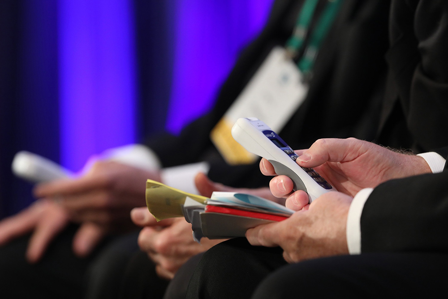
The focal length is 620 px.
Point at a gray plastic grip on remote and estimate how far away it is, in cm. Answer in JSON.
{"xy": [289, 174], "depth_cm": 84.0}
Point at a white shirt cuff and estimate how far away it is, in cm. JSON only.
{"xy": [356, 221], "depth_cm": 70.0}
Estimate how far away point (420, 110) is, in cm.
99.3
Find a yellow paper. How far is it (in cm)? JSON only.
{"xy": [167, 200], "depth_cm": 76.3}
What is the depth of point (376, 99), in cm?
123.4
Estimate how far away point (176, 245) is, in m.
1.005
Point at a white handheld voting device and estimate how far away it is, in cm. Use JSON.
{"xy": [278, 156], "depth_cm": 83.6}
